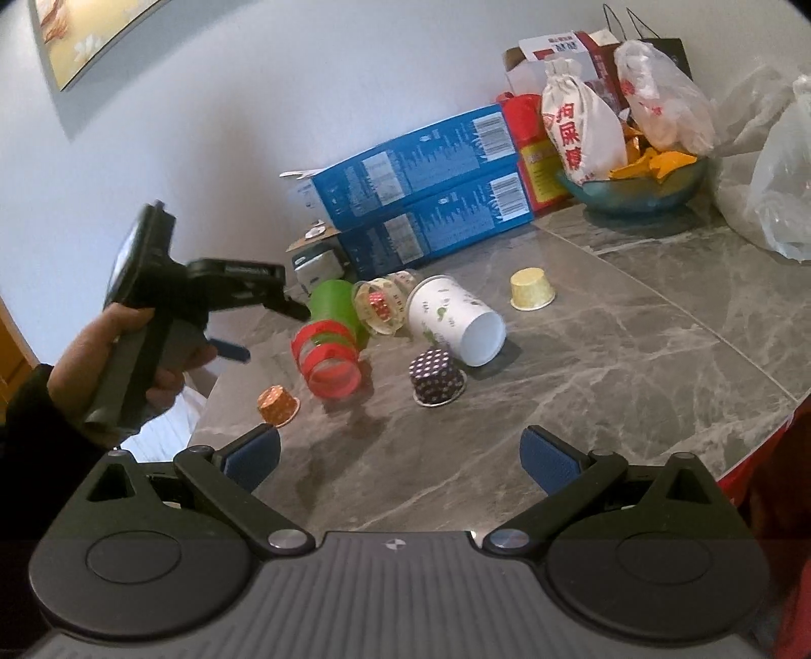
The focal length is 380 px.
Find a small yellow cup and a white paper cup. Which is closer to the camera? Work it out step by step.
Small yellow cup: at (533, 291), depth ≈ 36.4 cm
White paper cup: at (446, 314), depth ≈ 32.7 cm
Comparison: 32.7 < 36.4
Closer: white paper cup
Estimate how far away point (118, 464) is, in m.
0.070
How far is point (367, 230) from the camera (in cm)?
56.9
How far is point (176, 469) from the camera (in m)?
0.078
